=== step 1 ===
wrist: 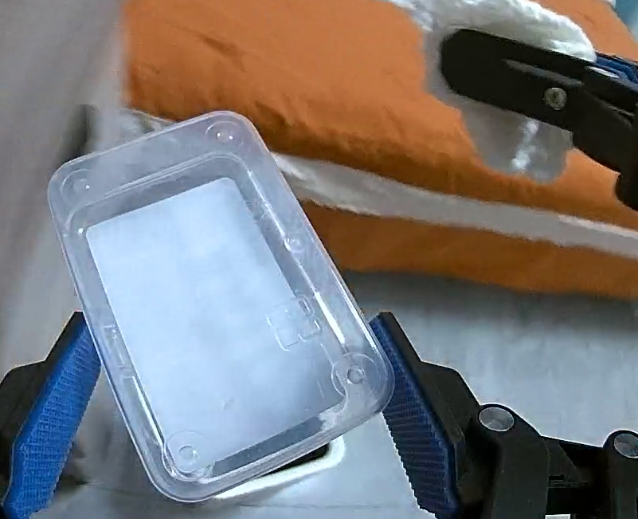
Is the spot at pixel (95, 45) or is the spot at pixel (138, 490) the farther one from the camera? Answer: the spot at pixel (138, 490)
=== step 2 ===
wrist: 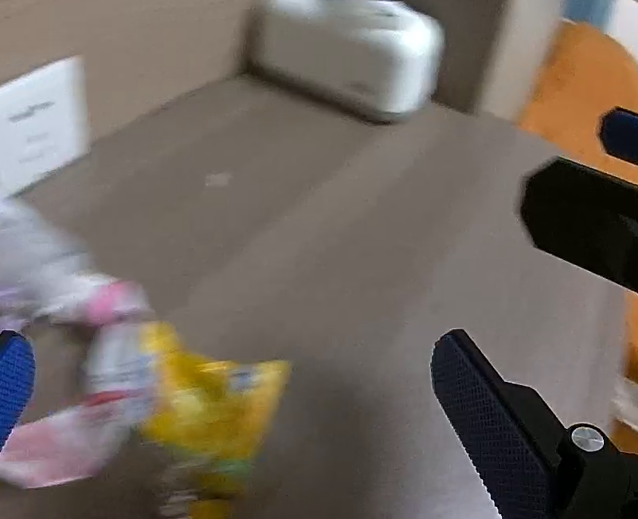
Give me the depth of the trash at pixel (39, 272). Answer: 8.4 inches
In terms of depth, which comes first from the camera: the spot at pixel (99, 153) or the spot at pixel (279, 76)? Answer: the spot at pixel (99, 153)
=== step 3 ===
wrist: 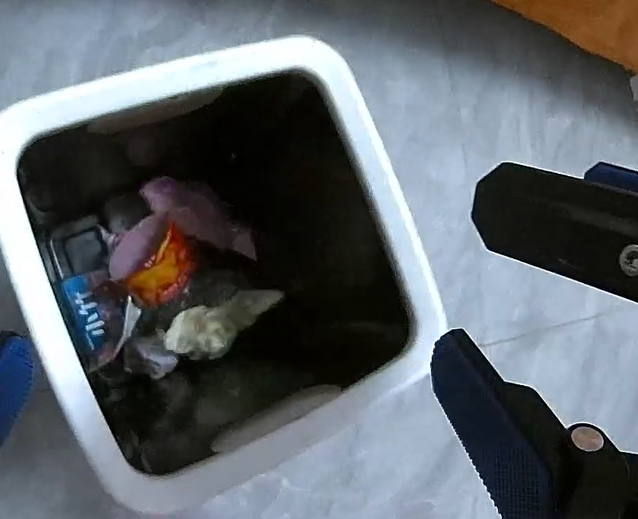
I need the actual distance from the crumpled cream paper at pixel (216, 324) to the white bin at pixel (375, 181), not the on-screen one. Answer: 9.6 inches
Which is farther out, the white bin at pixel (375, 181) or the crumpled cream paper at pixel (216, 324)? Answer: the crumpled cream paper
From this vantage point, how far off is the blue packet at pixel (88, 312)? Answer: 15.6 inches
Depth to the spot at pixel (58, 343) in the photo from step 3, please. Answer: 7.4 inches
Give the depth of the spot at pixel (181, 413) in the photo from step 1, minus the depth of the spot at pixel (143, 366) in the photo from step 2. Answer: -4.4 inches
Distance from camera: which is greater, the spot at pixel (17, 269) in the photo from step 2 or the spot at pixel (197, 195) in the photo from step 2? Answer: the spot at pixel (197, 195) in the photo from step 2
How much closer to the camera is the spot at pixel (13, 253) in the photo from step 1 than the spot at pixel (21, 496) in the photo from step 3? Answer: 9.6 inches
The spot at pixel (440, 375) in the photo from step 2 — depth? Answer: 4.6 inches
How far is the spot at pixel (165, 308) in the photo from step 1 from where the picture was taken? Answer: 4.7 inches
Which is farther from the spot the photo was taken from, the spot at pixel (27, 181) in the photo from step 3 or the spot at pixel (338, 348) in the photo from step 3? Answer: the spot at pixel (338, 348) in the photo from step 3
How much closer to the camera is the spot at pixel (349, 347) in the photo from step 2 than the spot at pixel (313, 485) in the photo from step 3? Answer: 11.1 inches
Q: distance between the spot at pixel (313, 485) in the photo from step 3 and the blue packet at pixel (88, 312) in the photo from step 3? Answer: 13.6 inches
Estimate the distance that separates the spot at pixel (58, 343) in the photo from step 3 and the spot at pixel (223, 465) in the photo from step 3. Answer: 3.9 inches
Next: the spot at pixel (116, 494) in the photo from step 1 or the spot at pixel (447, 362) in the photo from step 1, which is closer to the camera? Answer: the spot at pixel (116, 494) in the photo from step 1
